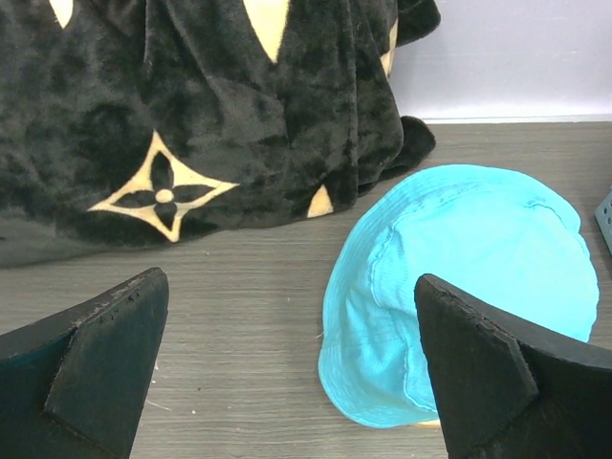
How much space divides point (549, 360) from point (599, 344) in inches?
18.60

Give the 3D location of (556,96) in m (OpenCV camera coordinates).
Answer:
(0.376, -0.201, 0.629)

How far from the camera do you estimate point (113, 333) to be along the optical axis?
0.339ft

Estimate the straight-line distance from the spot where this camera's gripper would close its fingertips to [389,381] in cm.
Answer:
16.4

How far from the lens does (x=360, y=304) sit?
30.0 cm

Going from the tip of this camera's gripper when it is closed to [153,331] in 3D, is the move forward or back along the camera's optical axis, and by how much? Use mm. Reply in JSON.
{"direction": "back", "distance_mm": 18}

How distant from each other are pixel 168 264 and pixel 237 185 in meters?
0.144

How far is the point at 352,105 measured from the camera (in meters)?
0.420

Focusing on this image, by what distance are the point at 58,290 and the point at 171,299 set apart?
0.143 m

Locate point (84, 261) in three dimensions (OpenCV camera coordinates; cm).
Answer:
(-28.1, 4.1, 51.3)

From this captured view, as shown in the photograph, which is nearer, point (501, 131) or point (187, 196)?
point (187, 196)

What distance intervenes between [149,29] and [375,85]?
0.712ft

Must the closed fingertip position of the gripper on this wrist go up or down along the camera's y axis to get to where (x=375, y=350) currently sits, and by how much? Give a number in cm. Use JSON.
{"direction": "down", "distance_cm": 6.7}

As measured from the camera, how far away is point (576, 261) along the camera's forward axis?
0.799 ft

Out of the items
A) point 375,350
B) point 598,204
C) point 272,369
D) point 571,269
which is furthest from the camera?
point 598,204

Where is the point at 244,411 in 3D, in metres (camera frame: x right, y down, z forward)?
(-0.063, 0.185, 0.415)

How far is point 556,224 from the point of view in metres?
0.249

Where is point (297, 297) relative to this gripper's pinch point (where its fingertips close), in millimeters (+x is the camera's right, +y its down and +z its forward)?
(-4, 61, 335)

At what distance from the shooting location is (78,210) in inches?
16.86

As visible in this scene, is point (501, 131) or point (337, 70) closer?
point (337, 70)

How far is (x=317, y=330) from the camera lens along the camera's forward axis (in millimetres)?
461

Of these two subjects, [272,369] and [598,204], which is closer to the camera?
[272,369]

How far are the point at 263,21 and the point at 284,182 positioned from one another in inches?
6.69

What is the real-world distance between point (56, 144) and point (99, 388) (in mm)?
342

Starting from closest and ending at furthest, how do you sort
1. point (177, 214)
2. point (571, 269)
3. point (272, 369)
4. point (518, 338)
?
point (518, 338) → point (571, 269) → point (272, 369) → point (177, 214)

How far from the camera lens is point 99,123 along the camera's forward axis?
1.191ft

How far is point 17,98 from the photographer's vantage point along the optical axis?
33.7 cm
